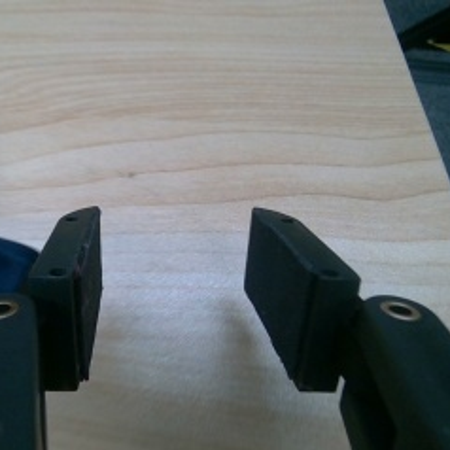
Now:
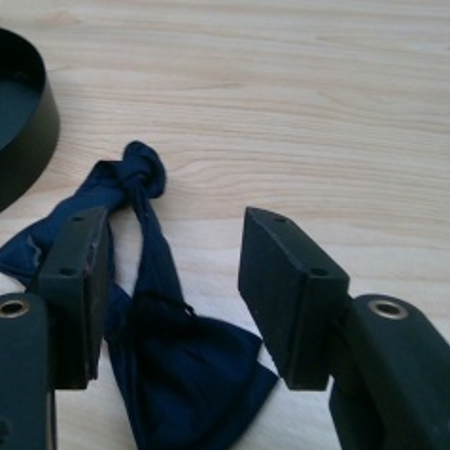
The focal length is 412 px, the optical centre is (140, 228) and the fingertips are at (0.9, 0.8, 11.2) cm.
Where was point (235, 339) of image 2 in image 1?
out of view
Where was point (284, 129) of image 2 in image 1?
[101, 28]
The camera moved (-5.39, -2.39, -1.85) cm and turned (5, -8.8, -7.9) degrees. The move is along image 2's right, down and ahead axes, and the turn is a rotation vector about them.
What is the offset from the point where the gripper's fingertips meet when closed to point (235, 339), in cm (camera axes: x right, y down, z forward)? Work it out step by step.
In image 1: out of view, so can't triangulate
Depth ≈ 13.7 cm
Right of the camera = (x - centre x) * depth / focal length = (235 - 140) * 13.7 / 412 = 3.2 cm
Down from the camera = (y - centre y) * depth / focal length = (339 - 228) * 13.7 / 412 = 3.7 cm
From the fingertips = (right, down, depth) - fingertips = (3.2, 3.7, 13.7) - (0.9, 0.8, 11.2) = (2.3, 2.9, 2.5) cm
Between the fingers? no
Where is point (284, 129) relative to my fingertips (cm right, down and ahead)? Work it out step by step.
In image 1: (101, 28)
Lens distortion: small
Corrected for the turn = (101, 28) rotated by (-5, 8.8, 7.9) degrees = (189, 71)
Disparity in x = 189 - 284 = -95 px
Pixels from centre = 189 - 140 = 49 px
Depth = (focal length * move right - pixels from centre * move ahead) / disparity = (412 * (-5.39) - 49 * (-1.85)) / (-95) = (-2220.68 - (-90.65)) / (-95) = -2130.03 / (-95) = 22.4 cm
Right of the camera = (x - centre x) * depth / focal length = (284 - 140) * 22.4 / 412 = 7.8 cm
Down from the camera = (y - centre y) * depth / focal length = (129 - 228) * 22.4 / 412 = -5.4 cm
From the fingertips = (right, down, depth) - fingertips = (7.8, -5.4, 22.4) - (0.9, 0.8, 11.2) = (6.9, -6.2, 11.2) cm
Between the fingers? no
